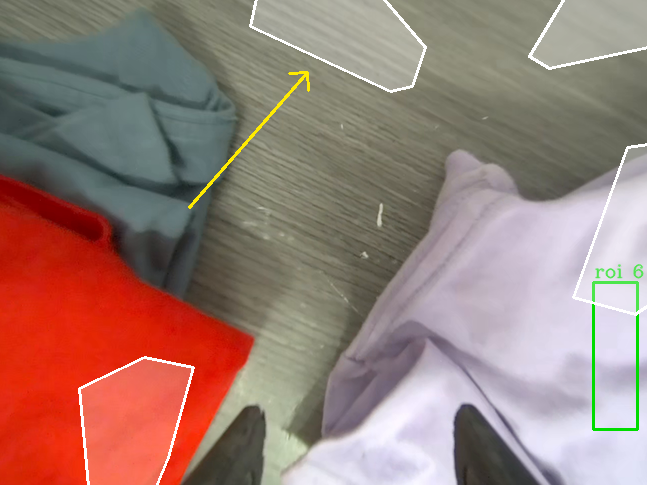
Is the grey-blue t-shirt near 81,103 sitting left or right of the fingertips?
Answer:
left
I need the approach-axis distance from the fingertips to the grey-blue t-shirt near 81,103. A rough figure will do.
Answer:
7 cm
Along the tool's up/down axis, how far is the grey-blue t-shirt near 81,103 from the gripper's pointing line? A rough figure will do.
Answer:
up: 7 cm
